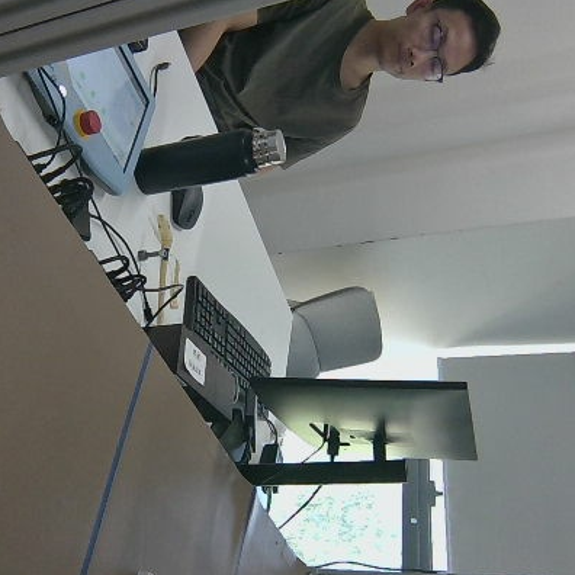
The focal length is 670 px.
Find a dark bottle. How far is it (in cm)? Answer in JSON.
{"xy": [199, 160], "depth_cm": 99.5}
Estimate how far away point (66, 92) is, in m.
0.814
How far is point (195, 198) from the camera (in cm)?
116.6
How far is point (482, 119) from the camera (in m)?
2.297
